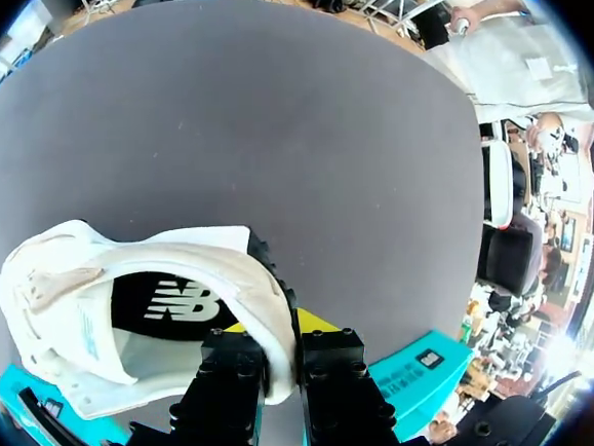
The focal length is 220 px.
Would you say the spot at pixel x=419, y=374 is behind the spot at pixel x=163, y=137, depth-wise, from the camera's view? Yes or no?
Yes
Estimate how far from the lens the spot at pixel x=445, y=364 is. In m, please.
0.298 m
How far away from the viewer does the spot at pixel x=353, y=190 sit (m)?
0.283 m
Depth reading at the spot at pixel x=195, y=109 (m)?
0.199 m
Looking at this photo, what's the depth of the spot at pixel x=341, y=254 (m)?
0.287 m
